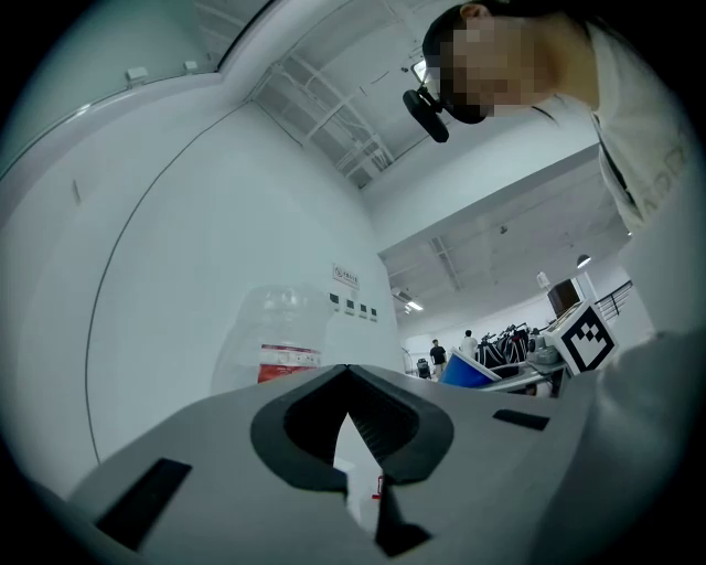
Input: Compare the spot at x=293, y=320 with the spot at x=483, y=324: which one is closer to the camera? Reply in plain English.
Output: It looks like the spot at x=293, y=320 is nearer.
Input: Is the spot at x=298, y=359 nearer the camera than the spot at x=370, y=241 is? Yes or no?
Output: yes
Input: Please compute the straight-line distance between the spot at x=226, y=301 and the spot at x=483, y=324. Roughly is fine. Reply in plain English.
Output: About 5921 millimetres.
Input: Tell me the distance from the camera to the spot at x=485, y=179. Roughly is fine. Reply in plain English.
Output: About 1179 millimetres.
